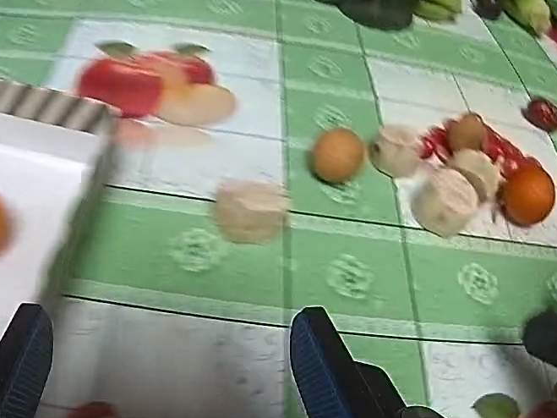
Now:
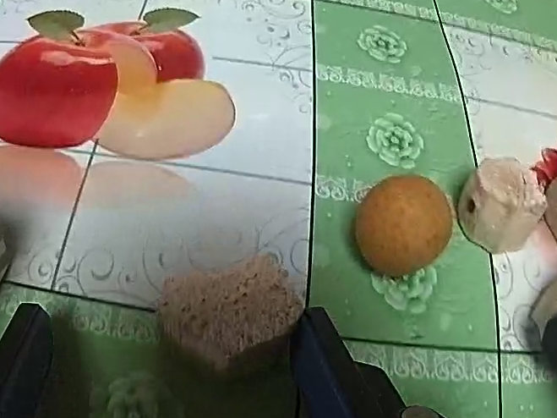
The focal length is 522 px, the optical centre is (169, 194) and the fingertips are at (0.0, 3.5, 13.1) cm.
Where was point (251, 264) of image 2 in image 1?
[254, 178]
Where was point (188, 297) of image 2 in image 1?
[222, 190]
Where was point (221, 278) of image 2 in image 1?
[239, 183]
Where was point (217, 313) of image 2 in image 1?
[239, 197]
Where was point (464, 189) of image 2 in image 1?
[373, 141]
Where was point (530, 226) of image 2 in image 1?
[415, 161]
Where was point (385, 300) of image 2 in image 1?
[330, 197]
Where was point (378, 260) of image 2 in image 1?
[324, 174]
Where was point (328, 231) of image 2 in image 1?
[295, 163]
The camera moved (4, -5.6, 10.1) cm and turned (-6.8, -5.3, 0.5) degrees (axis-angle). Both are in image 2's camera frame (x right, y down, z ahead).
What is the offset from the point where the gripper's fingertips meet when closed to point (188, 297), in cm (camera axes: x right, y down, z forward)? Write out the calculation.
In image 1: (222, 190)
Lens distortion: small
With the camera's turn undone = (222, 190) rotated by (6.8, 5.3, -0.5) degrees = (272, 126)
Parallax in y = 126 − 297 = -171 px
Pixels from centre = 126 − 194 = -68 px
Depth = (focal length × move down − pixels from centre × move ahead) / parallax = (522 × (-5.6) − (-68) × 10.1) / (-171) = (-2923.2 − (-686.8)) / (-171) = -2236.4 / (-171) = 13.1 cm
Right of the camera = (x − centre x) × depth / focal length = (188 − 169) × 13.1 / 522 = 0.5 cm
Down from the camera = (y − centre y) × depth / focal length = (297 − 194) × 13.1 / 522 = 2.6 cm
From the fingertips = (right, down, depth) − fingertips = (0.5, 2.6, 13.1) − (0.0, 3.5, 13.1) = (0.5, -0.9, 0.0) cm
Would closing now pinch that exact spot? yes
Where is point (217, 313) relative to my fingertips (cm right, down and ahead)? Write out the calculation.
In image 1: (239, 197)
Lens distortion: small
With the camera's turn undone = (239, 197) rotated by (6.8, 5.3, -0.5) degrees = (289, 133)
Parallax in y = 133 − 313 = -180 px
Pixels from centre = 133 − 194 = -61 px
Depth = (focal length × move down − pixels from centre × move ahead) / parallax = (522 × (-5.6) − (-61) × 10.1) / (-180) = (-2923.2 − (-616.1)) / (-180) = -2307.1 / (-180) = 12.8 cm
Right of the camera = (x − centre x) × depth / focal length = (217 − 169) × 12.8 / 522 = 1.2 cm
Down from the camera = (y − centre y) × depth / focal length = (313 − 194) × 12.8 / 522 = 2.9 cm
From the fingertips = (right, down, depth) − fingertips = (1.2, 2.9, 12.8) − (0.0, 3.5, 13.1) = (1.2, -0.6, -0.3) cm
Would closing now pinch that exact spot? yes
